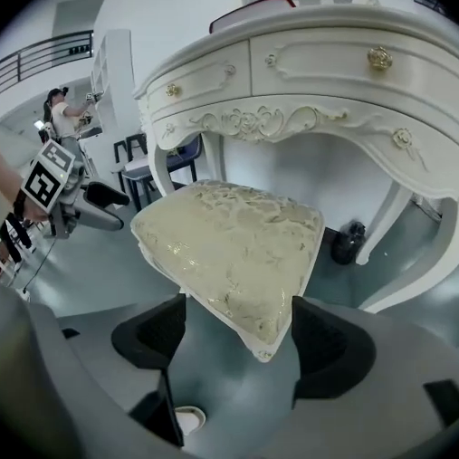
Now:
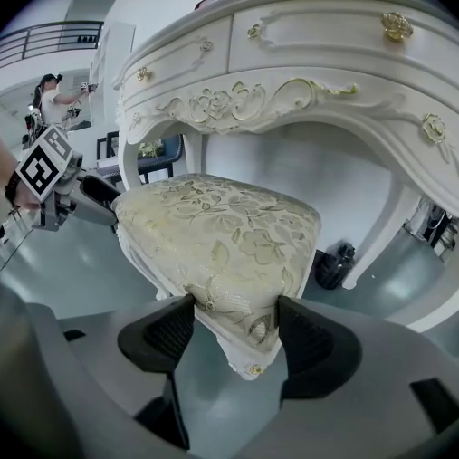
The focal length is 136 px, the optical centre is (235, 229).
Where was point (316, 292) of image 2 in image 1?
[331, 267]
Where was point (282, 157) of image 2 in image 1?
[295, 148]
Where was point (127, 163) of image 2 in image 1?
[158, 165]
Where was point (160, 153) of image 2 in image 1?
[181, 151]
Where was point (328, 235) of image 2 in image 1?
[340, 216]
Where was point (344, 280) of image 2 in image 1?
[357, 256]
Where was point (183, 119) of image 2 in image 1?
[217, 131]
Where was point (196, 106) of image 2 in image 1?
[228, 121]
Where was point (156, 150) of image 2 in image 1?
[177, 149]
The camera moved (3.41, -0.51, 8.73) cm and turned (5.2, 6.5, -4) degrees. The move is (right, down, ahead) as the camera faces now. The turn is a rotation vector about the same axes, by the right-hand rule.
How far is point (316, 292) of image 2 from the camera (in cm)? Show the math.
In image 1: (331, 267)
Lens distortion: too large to triangulate
Depth ≈ 51.7 cm
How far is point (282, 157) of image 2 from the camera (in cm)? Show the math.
In image 1: (295, 148)
Lens distortion: too large to triangulate
Depth ≈ 49.5 cm
